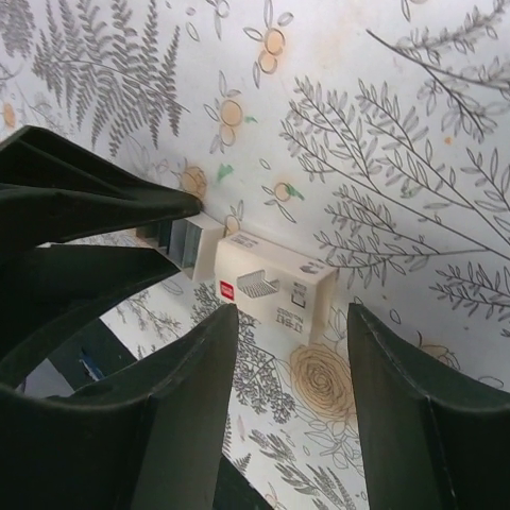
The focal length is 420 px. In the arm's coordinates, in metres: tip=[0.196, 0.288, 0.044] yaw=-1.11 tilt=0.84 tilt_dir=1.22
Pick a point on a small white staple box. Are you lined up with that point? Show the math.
Small white staple box: pixel (282, 287)
Where the gripper would land if it went straight down: (322, 296)
Error right in the picture: about -0.017 m
Error up in the picture: about 0.001 m
Picture right, in the arm's axes = (cos(yaw), sin(yaw)) = (cos(-1.11), sin(-1.11)) = (0.445, -0.896)
Picture up, in the arm's axes = (-sin(yaw), cos(yaw)) = (0.896, 0.445)
Move = error right * picture right + error up * picture up = -0.017 * (0.445, -0.896) + 0.001 * (0.896, 0.445) = (-0.007, 0.016) m
Goal = tip + move = (0.196, 0.288) + (-0.007, 0.016) = (0.189, 0.304) m
Length of the move = sqrt((-0.007)^2 + 0.016^2) = 0.017 m
Lined up (within 0.02 m)? 0.017 < 0.02, so yes
